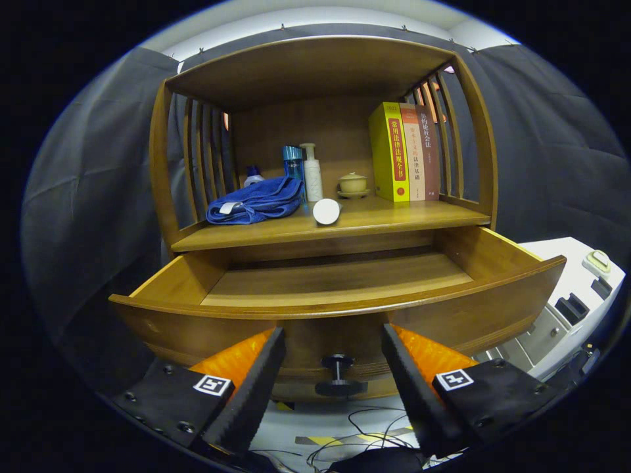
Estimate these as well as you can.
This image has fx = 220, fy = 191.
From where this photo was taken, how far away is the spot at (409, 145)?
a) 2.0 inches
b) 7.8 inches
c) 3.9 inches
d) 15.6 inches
d

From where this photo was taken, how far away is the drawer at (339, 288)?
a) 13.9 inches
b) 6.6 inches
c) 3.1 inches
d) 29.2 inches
a

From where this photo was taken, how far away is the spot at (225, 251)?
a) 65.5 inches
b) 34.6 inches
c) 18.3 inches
c

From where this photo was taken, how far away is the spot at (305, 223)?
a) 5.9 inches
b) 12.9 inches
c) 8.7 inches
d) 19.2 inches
b

